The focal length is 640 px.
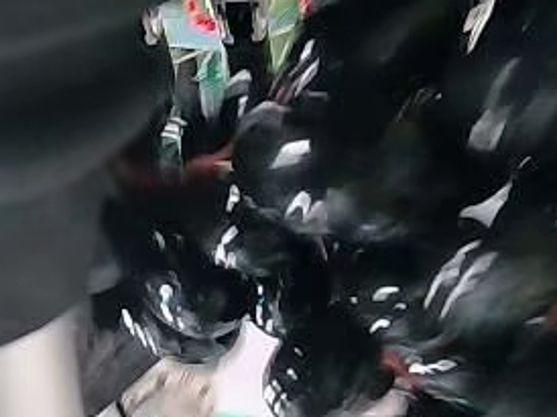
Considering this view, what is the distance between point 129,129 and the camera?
0.266 feet

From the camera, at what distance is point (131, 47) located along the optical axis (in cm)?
7.8

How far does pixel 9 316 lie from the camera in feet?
0.303

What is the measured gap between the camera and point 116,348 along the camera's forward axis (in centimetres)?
19.0

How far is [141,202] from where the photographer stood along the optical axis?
0.150 m

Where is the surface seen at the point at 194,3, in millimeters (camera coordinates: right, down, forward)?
(-20, -49, 156)

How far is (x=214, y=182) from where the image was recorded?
146 mm

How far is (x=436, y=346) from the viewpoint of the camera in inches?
5.14

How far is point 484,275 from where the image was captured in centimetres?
11.4

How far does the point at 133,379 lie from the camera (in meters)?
0.212
